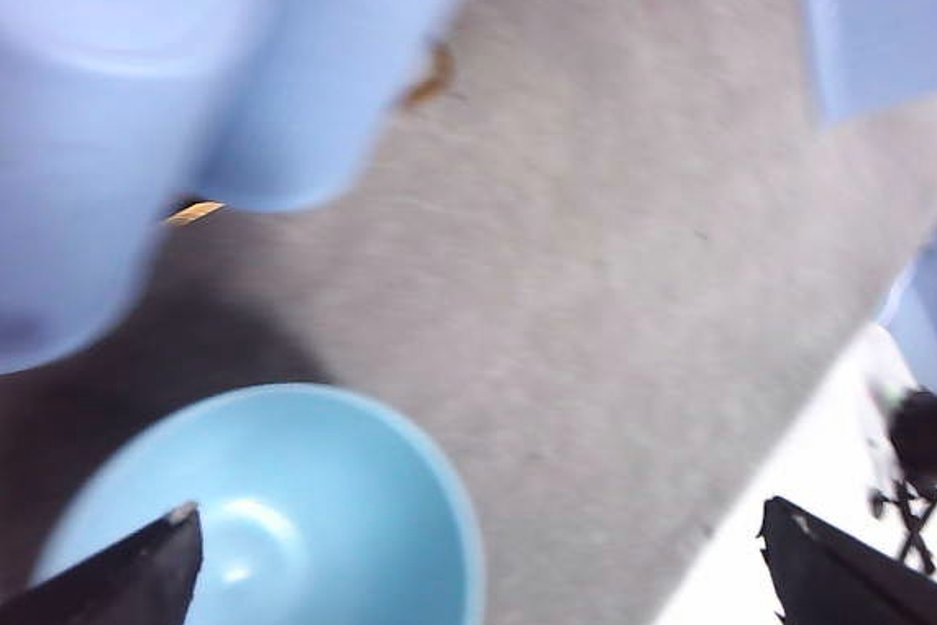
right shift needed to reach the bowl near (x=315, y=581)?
No
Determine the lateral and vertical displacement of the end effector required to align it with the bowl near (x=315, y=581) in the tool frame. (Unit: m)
Left 0.057 metres, down 0.092 metres
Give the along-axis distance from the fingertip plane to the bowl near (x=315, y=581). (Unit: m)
0.103 metres
